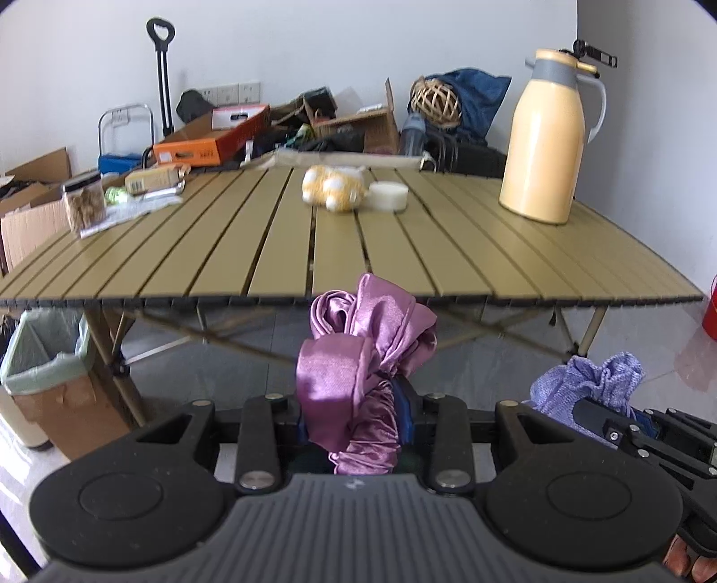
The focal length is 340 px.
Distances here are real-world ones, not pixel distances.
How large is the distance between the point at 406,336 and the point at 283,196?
0.468 m

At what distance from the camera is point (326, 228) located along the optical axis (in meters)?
0.433

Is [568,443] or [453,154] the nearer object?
[568,443]

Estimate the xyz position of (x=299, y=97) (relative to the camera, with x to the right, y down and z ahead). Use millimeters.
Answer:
(-205, -719, 1026)

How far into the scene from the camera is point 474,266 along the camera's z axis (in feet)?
1.198

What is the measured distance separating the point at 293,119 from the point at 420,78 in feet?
1.658

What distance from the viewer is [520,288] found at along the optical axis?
1.077 ft

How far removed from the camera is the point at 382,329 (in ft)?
0.510

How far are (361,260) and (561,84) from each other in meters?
0.473

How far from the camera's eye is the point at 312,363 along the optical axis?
0.402 ft

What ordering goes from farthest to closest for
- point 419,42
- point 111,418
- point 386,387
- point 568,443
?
point 419,42 > point 111,418 > point 386,387 > point 568,443

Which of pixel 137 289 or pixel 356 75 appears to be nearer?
pixel 137 289

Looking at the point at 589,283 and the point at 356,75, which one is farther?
the point at 356,75

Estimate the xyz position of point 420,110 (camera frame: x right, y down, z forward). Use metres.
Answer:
(0.234, -0.693, 1.079)

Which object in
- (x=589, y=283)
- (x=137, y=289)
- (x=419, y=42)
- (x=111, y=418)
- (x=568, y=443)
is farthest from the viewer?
(x=419, y=42)

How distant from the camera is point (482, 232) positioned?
461 millimetres

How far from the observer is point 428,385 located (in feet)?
2.842

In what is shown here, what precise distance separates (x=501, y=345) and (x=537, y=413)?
1.011 m

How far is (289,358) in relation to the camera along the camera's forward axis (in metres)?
0.447

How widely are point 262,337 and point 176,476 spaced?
98.7cm

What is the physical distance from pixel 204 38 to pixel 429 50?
0.909 meters

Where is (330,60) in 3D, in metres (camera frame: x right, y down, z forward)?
(-0.101, -0.923, 1.054)

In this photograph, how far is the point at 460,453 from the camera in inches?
2.71
